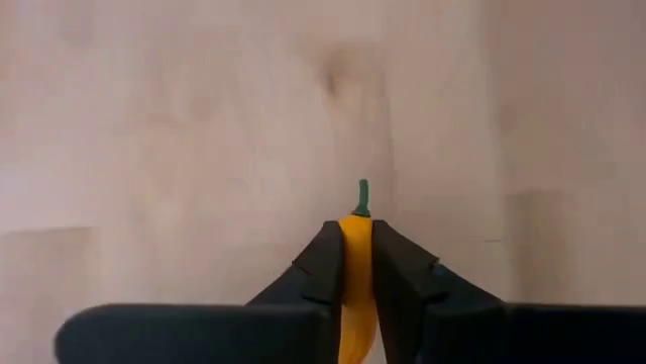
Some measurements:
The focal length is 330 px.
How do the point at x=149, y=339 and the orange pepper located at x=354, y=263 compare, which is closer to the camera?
The point at x=149, y=339
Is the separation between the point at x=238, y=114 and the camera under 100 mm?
No
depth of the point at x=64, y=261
About 14.1 cm
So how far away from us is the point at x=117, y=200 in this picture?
About 14.3 cm
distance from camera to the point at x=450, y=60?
About 14.5 cm
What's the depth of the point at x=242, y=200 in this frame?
About 14.1 cm
